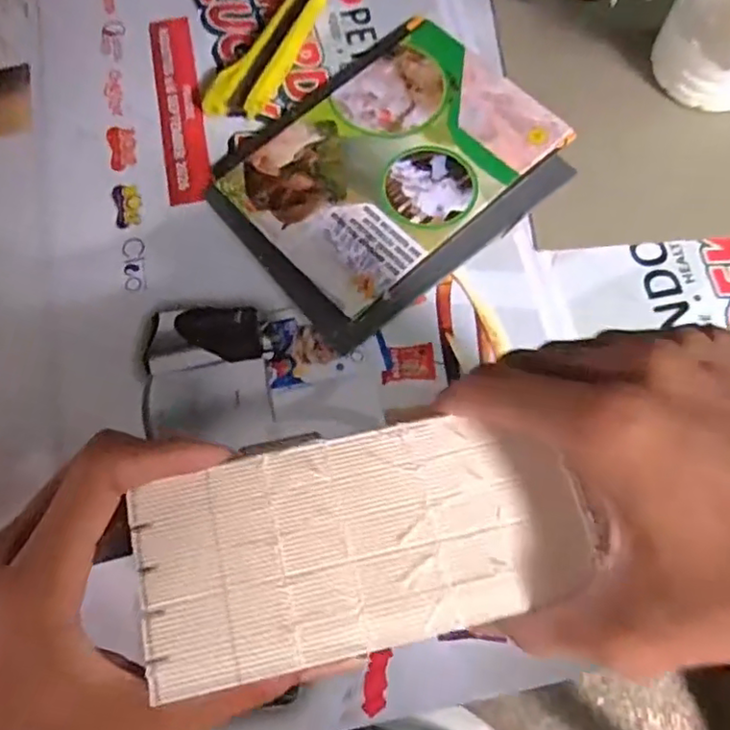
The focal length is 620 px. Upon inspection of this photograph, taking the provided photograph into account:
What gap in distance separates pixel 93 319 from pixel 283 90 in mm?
222

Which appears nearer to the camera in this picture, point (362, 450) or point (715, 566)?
point (715, 566)

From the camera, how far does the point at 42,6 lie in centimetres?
48.6

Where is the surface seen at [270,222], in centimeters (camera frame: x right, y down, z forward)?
(-6.5, -9.8, 42.5)

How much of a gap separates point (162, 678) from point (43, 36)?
0.490m

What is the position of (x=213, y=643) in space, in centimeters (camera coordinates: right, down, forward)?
(-4.9, 9.0, 20.1)

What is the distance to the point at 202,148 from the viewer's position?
1.481 ft

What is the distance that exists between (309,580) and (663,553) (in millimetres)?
108

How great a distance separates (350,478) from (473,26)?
416 mm

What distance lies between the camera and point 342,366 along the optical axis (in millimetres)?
394

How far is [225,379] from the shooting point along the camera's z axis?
1.295 ft

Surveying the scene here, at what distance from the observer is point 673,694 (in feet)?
3.426

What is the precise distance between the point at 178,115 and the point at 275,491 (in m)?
0.356

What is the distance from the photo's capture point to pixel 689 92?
444 millimetres

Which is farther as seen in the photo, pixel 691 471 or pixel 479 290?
pixel 479 290

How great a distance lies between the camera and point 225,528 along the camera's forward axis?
0.212 meters

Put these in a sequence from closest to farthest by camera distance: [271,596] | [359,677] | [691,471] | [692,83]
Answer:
[691,471], [271,596], [359,677], [692,83]

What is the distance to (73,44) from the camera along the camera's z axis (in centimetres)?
48.0

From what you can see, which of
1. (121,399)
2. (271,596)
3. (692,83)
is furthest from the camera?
(692,83)

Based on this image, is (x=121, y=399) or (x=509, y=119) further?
(x=509, y=119)

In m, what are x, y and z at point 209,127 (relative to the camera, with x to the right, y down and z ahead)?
(-0.114, -0.175, 0.455)

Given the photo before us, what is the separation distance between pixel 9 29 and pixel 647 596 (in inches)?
22.59

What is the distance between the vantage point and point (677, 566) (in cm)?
17.1
